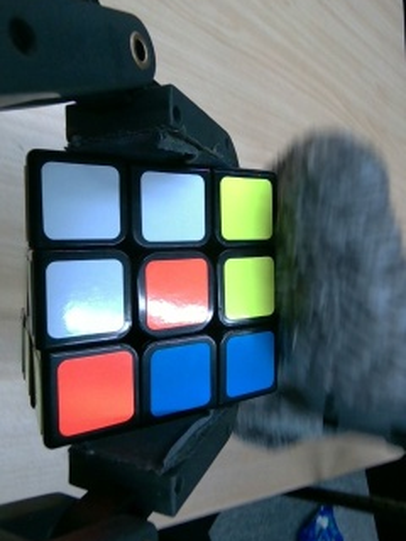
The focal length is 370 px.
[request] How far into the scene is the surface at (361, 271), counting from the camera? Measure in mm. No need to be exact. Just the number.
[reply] 89
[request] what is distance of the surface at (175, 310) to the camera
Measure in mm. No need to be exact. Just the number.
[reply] 89
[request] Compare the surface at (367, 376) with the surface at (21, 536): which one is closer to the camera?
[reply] surface at (21, 536)
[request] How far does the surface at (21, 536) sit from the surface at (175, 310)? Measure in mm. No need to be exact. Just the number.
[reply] 50
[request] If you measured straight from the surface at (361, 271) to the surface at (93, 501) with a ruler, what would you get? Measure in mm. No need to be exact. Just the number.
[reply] 76
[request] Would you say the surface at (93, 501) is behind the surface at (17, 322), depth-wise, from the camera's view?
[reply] no
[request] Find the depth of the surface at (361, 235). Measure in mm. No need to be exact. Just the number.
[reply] 89
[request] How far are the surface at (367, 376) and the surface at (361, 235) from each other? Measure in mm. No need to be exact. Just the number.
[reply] 34
